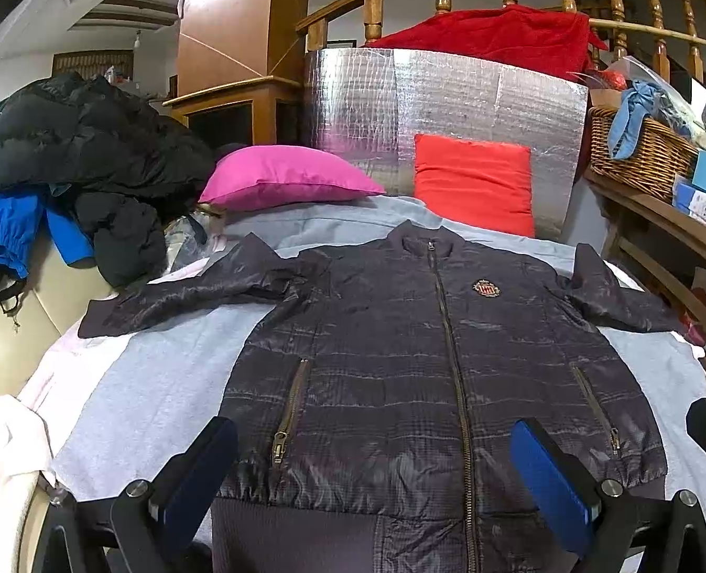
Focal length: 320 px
depth from camera for the dark purple-grey quilted jacket at 400,364
The distance from the camera to the dark purple-grey quilted jacket at 400,364 is 35.0 centimetres.
Compare the depth of the spot at 484,309 and the red pillow at 472,182. Which is farther?
From the camera's viewpoint, the farther of the spot at 484,309 and the red pillow at 472,182 is the red pillow at 472,182.
nearer the camera? the silver foil panel at 425,103 or the grey cloth at 153,386
Comparing how far the silver foil panel at 425,103 and the grey cloth at 153,386 are from the camera, the nearer is the grey cloth.
Camera distance of the pink pillow at 283,176?
In this image, the depth of the pink pillow at 283,176 is roughly 63.7 centimetres.
